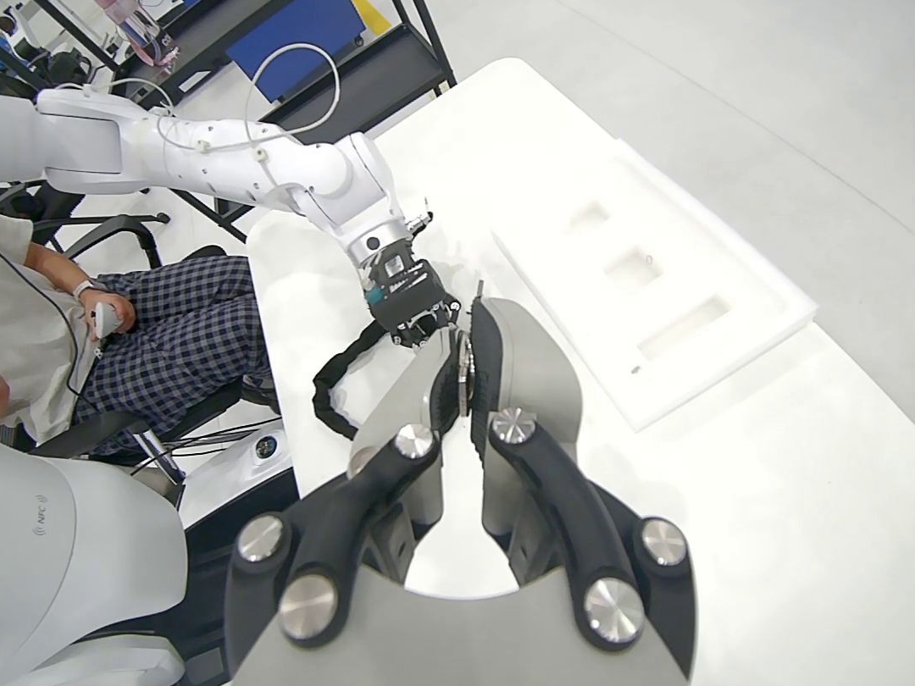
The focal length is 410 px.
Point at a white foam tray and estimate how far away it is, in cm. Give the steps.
Position in the image: (659, 296)
Edges: (562, 330), (715, 217)
Size in pixels = √((715 - 562)² + (330 - 217)²) = 190 px
Physical size ≈ 20.7 cm
Distance = focal length · physical size / size in pixels = 410 · 20.7 / 190 = 44.7 cm
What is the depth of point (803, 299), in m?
0.36
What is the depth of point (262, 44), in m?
1.88
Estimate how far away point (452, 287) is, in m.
0.55
